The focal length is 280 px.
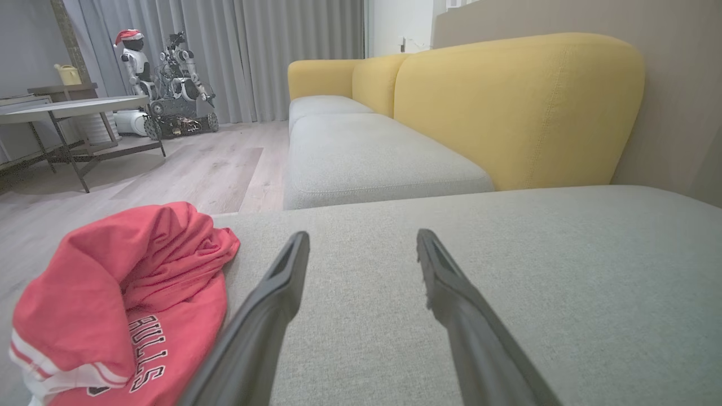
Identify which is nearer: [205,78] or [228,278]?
[228,278]

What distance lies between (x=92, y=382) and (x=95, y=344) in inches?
1.37

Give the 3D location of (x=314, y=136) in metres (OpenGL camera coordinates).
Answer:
(-0.175, 0.296, -1.036)

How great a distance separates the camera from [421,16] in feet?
6.024

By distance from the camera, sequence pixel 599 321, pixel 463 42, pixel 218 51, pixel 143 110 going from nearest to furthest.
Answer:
pixel 599 321 < pixel 463 42 < pixel 143 110 < pixel 218 51

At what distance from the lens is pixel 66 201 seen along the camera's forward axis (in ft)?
4.664

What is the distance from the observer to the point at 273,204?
1.346 meters

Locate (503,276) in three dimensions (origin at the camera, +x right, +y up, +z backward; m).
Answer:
(0.160, -0.069, -0.307)

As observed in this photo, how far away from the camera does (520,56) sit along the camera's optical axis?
27.46 inches

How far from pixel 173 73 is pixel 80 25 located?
1.047 m

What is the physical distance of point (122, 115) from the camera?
2.695 meters

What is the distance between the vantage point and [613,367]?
21.8cm

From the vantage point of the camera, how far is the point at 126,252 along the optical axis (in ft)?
0.746

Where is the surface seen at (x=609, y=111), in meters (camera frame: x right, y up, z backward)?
(0.601, 0.251, -0.641)

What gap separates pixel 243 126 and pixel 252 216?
126.65 inches

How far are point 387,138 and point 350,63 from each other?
2.123m

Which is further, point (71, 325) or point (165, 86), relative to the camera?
point (165, 86)

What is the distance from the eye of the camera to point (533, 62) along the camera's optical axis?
65.9 cm

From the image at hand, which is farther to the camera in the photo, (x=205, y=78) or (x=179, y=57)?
(x=205, y=78)

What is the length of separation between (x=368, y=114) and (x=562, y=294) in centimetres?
146.2

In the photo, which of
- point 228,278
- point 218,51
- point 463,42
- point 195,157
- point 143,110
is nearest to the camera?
point 228,278

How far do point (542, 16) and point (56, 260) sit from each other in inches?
54.17

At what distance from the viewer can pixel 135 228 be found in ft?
0.785
